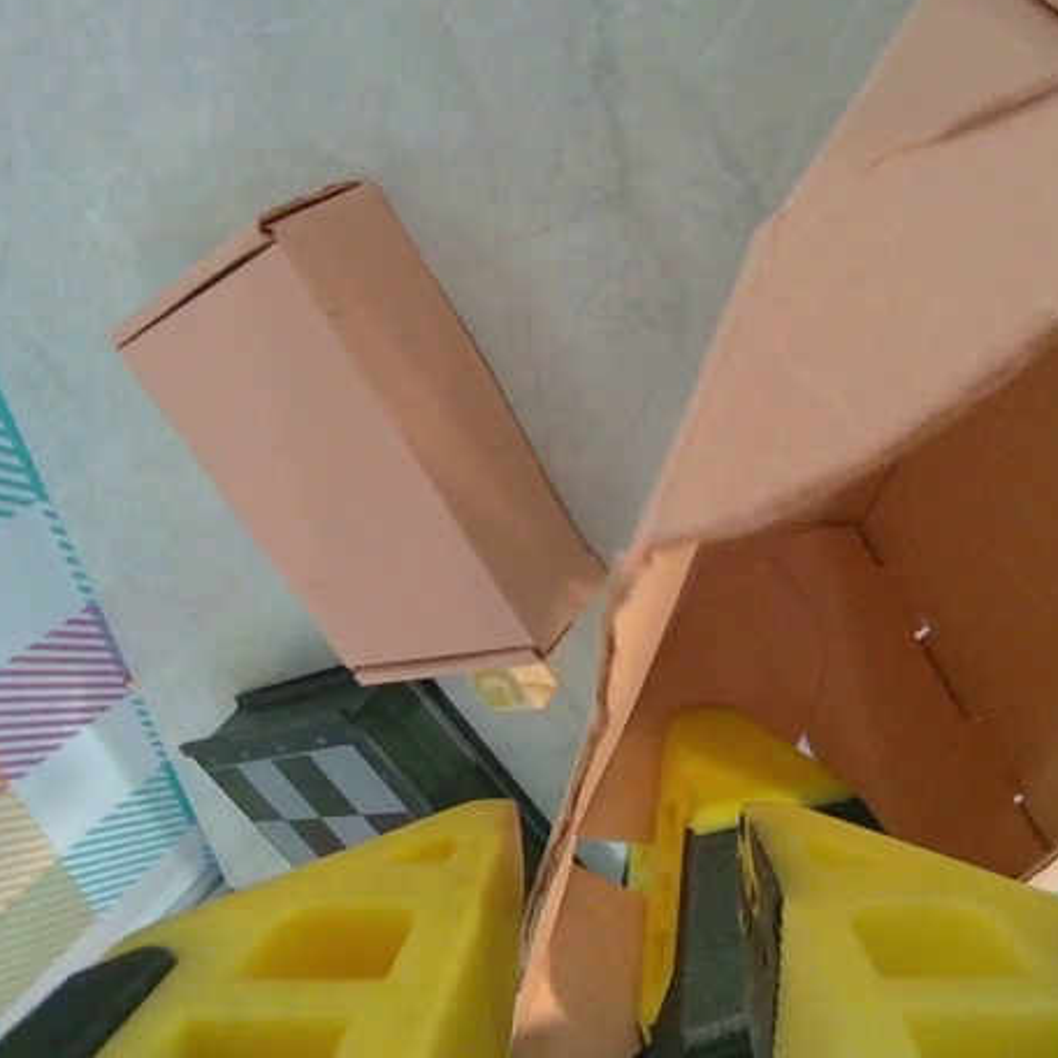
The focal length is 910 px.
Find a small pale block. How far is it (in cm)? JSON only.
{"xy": [509, 687], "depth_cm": 35.7}
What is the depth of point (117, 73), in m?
0.29
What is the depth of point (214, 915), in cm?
6.8
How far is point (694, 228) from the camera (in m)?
0.23
